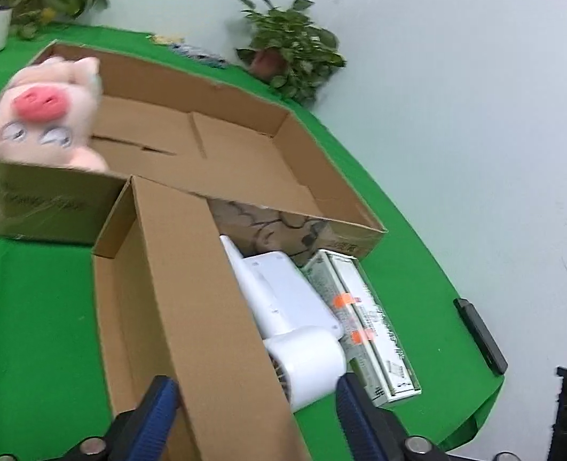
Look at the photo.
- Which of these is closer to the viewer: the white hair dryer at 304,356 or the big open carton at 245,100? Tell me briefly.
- The white hair dryer, I think.
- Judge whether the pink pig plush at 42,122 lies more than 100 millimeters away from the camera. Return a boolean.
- True
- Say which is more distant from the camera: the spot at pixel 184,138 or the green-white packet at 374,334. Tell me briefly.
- The farther one is the spot at pixel 184,138.
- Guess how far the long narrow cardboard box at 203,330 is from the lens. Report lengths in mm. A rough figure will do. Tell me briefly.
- 137 millimeters from the camera.
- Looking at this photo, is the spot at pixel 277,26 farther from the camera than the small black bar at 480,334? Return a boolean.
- True
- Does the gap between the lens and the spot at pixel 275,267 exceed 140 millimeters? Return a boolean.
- True
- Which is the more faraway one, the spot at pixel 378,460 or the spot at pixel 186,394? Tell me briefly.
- The spot at pixel 186,394 is the farther one.
